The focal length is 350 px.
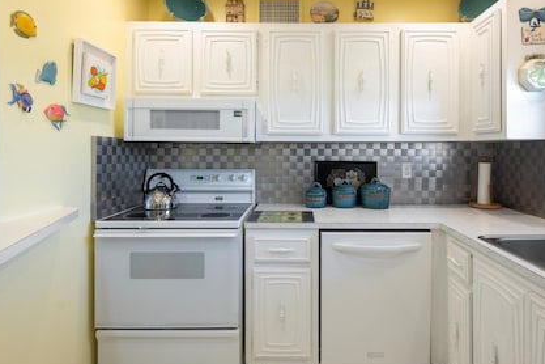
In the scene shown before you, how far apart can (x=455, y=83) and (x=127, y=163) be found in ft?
7.44

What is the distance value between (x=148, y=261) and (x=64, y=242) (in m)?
0.41

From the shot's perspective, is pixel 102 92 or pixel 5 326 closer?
pixel 5 326

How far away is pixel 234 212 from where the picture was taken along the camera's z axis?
2.27 m

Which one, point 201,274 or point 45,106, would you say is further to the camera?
point 201,274

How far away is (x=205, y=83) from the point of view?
233 centimetres

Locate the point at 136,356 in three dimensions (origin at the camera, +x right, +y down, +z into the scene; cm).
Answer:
(-74, 95, 205)

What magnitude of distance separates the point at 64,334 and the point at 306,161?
1.74 metres

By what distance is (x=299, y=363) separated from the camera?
6.74ft

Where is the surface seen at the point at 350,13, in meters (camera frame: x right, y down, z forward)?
(0.59, -1.26, 2.48)

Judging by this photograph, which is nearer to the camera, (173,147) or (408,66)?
(408,66)

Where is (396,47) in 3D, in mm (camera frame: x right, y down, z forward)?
(839, -903, 2215)

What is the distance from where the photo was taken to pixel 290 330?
2.04 meters

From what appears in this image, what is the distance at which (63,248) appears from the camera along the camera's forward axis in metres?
1.81

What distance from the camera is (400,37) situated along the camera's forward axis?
220 centimetres

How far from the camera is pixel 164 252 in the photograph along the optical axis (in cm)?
199

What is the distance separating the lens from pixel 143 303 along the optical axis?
2022mm

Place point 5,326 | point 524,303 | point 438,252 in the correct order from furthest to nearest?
point 438,252, point 5,326, point 524,303

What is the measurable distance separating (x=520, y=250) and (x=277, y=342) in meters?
1.36

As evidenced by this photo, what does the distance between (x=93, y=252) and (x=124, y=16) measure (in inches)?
59.2

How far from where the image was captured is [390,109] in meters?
2.26

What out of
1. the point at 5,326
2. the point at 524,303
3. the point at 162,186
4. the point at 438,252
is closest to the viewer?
the point at 524,303

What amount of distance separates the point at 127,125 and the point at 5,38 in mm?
811
